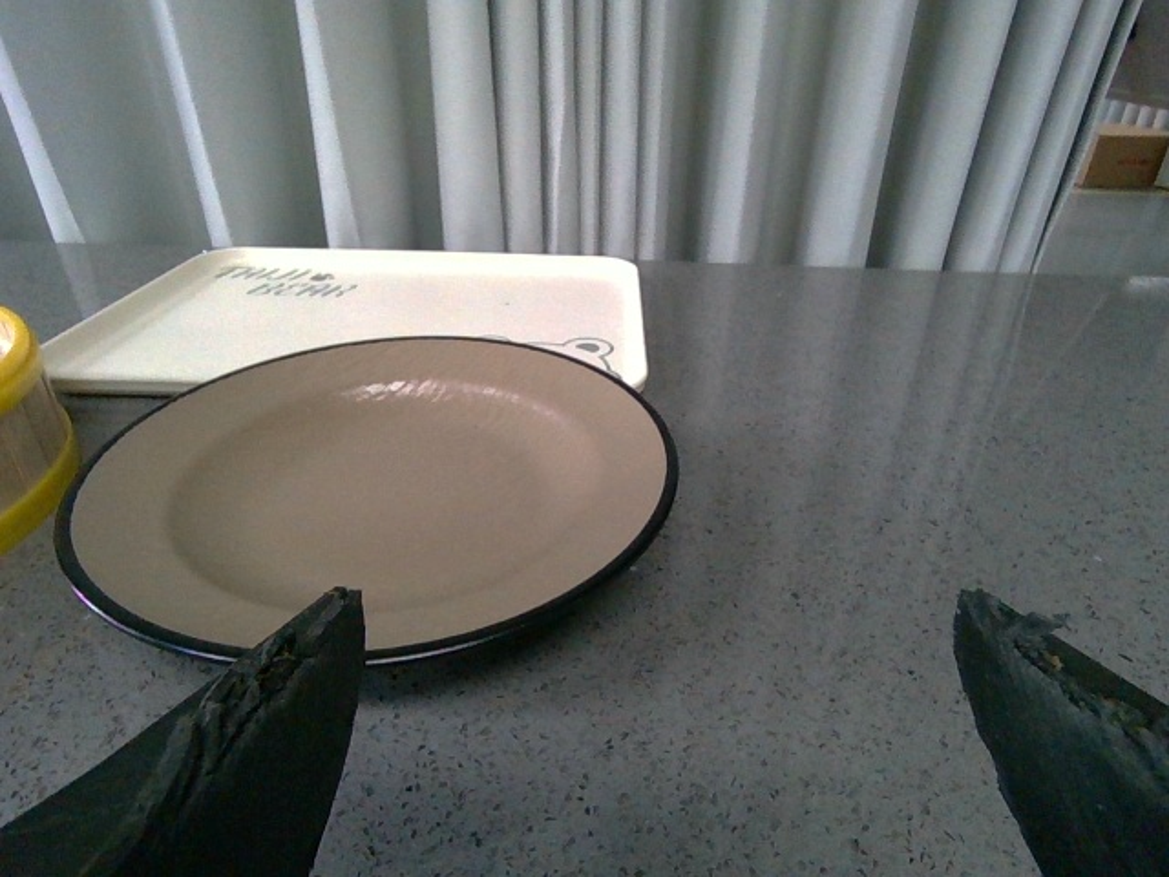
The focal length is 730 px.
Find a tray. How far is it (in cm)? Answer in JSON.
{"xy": [366, 304], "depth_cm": 57.2}
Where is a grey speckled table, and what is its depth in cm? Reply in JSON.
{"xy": [877, 512], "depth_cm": 34.3}
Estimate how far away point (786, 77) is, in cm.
62.6
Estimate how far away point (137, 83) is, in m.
0.665
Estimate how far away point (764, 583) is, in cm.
29.7
